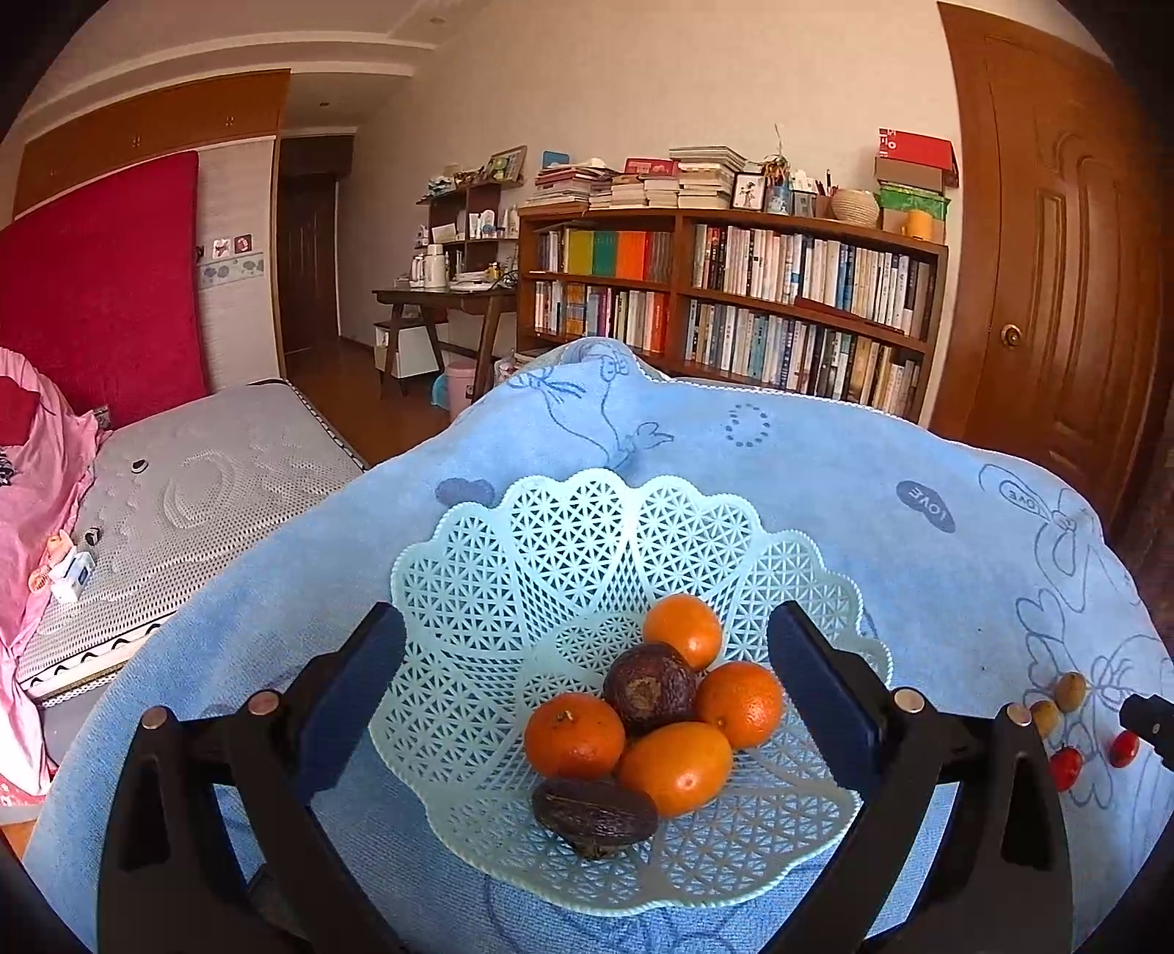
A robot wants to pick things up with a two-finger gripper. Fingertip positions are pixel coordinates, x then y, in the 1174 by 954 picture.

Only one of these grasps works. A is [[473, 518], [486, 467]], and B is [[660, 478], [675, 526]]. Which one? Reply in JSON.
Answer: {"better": "B", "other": "finger_hits_object"}

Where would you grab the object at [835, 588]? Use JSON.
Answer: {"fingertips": [[628, 473], [646, 524]]}

